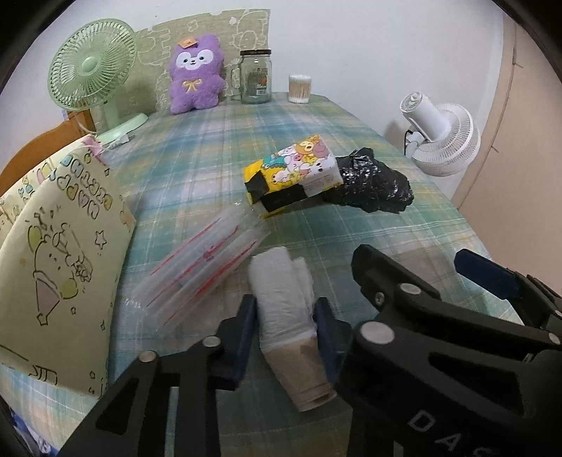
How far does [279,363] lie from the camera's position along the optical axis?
0.311 ft

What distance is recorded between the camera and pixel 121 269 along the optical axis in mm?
133

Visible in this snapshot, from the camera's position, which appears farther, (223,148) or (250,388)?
(223,148)

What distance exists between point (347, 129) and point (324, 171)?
25.1 cm

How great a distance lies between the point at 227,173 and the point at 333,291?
0.546ft

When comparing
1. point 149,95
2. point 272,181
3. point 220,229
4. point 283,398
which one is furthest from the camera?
point 149,95

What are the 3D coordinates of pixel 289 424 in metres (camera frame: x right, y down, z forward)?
(0.003, 0.092, 0.084)

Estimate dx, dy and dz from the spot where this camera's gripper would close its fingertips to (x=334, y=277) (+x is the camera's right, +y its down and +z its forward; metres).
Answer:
(0.035, -0.013, 0.013)

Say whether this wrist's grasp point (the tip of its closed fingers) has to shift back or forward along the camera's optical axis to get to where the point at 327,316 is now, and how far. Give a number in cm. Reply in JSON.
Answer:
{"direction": "back", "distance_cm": 3.4}

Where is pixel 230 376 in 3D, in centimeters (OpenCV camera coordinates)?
(-1.8, 4.5, 6.3)

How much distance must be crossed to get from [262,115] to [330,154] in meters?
0.288

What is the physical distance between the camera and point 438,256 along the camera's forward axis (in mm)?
157

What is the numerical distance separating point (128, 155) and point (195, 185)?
0.202 meters

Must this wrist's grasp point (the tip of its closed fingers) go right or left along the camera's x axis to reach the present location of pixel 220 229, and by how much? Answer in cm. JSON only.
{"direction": "left", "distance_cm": 3.8}

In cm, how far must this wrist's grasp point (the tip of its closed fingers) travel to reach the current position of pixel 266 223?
6.9

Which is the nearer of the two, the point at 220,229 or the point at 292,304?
the point at 292,304

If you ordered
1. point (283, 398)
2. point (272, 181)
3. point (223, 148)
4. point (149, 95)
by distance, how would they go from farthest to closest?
1. point (149, 95)
2. point (223, 148)
3. point (272, 181)
4. point (283, 398)

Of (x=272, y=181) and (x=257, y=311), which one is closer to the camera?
(x=257, y=311)

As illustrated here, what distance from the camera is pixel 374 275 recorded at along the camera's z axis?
82 millimetres

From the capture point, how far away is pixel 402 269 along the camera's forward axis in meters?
0.074

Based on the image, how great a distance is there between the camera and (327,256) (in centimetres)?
15.5

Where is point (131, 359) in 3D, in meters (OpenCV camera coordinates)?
(-0.095, 0.071, 0.097)

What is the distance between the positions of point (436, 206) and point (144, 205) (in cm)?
32.1

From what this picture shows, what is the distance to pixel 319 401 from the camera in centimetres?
8.7

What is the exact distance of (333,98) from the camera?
54.5 cm

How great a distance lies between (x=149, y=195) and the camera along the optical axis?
0.197 meters

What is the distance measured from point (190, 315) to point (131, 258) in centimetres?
7.8
